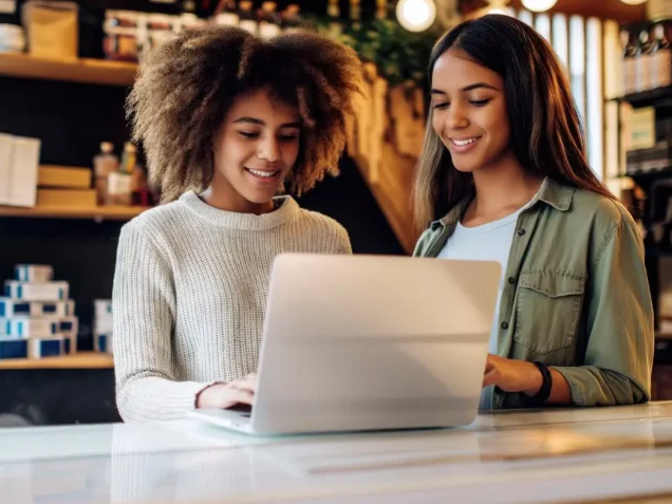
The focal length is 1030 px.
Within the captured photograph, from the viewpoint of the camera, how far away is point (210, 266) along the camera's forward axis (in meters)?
1.75

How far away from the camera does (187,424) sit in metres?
1.27

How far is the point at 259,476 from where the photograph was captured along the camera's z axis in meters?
0.89

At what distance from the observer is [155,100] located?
6.30 feet

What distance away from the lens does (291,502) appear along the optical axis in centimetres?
80

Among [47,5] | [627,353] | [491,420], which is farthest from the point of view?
[47,5]

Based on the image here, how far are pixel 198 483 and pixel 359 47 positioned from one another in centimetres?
337

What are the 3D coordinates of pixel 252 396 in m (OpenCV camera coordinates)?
(-0.10, 0.18, 1.26)

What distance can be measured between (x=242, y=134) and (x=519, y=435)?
836 mm

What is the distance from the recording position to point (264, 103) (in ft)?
6.03

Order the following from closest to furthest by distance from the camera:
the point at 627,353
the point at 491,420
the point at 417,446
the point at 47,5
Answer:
the point at 417,446, the point at 491,420, the point at 627,353, the point at 47,5

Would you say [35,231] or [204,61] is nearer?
[204,61]

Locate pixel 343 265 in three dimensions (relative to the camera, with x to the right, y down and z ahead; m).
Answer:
(0.01, 0.01, 1.09)

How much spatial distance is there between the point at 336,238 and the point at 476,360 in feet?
2.62

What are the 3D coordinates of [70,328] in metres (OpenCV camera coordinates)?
(-0.93, 0.27, 3.56)

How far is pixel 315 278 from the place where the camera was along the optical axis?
1076 mm

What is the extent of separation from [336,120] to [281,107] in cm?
17

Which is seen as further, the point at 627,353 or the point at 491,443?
the point at 627,353

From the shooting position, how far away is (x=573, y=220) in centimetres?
172

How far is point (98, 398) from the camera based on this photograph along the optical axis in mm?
3609

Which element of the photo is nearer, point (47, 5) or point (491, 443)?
point (491, 443)

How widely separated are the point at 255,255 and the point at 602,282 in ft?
1.94

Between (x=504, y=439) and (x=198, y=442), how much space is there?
1.12 feet
